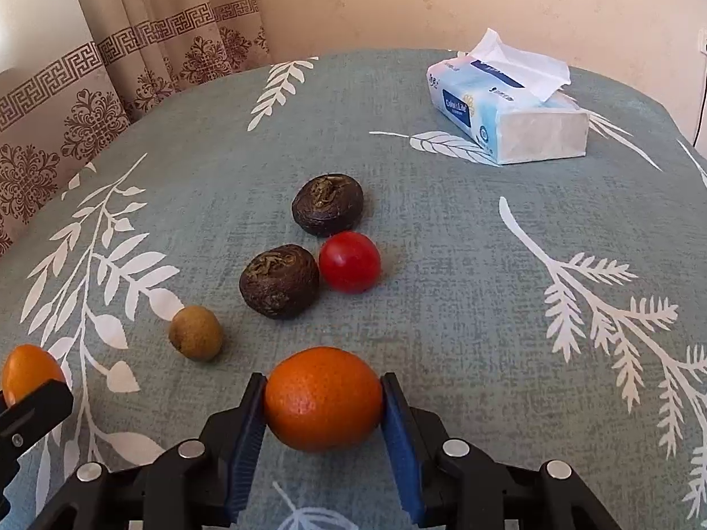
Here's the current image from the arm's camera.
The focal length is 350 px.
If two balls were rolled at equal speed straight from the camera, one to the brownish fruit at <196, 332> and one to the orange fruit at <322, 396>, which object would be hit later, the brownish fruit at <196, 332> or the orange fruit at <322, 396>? the brownish fruit
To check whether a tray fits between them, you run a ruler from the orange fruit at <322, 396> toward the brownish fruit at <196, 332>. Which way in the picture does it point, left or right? left
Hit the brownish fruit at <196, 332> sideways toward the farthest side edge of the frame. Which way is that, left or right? right
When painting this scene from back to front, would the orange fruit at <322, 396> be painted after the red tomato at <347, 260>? yes
